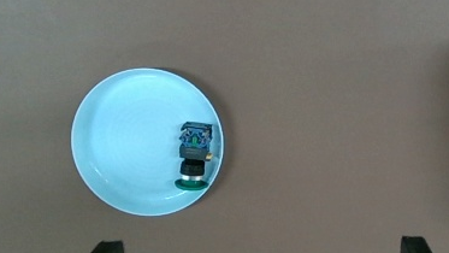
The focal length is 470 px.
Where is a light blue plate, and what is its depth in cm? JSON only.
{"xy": [129, 119], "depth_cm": 57.8}
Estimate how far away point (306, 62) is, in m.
0.57
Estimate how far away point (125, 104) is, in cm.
57.5
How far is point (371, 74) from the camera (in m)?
0.57
